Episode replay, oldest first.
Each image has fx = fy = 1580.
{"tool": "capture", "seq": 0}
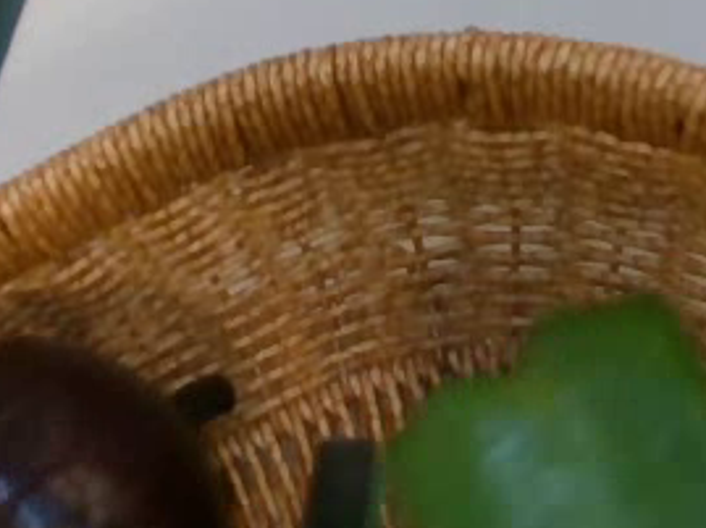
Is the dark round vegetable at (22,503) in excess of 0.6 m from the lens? No
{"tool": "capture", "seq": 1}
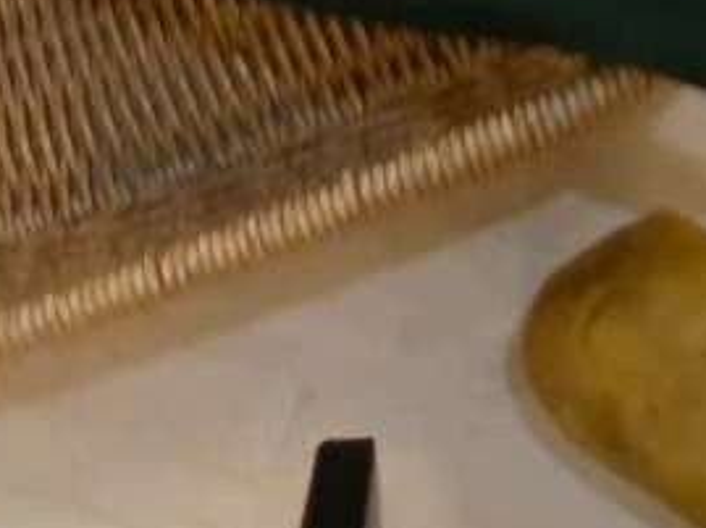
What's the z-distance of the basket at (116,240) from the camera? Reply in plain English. 0.403 m, roughly.
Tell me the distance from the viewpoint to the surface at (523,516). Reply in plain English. I'd say 0.377 m.
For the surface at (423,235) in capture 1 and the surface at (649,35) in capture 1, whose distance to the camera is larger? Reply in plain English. The surface at (423,235) in capture 1 lies farther out.
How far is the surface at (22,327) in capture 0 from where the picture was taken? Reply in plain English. Somewhere near 0.336 m.
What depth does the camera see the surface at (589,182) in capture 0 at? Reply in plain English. Somewhere near 0.312 m.
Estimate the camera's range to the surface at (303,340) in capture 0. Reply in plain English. Estimated at 0.351 m.
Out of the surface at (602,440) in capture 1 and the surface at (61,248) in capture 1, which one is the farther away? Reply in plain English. The surface at (61,248) in capture 1 is further away.
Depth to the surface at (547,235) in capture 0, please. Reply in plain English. I'd estimate 0.328 m.
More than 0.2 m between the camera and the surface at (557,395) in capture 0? Yes
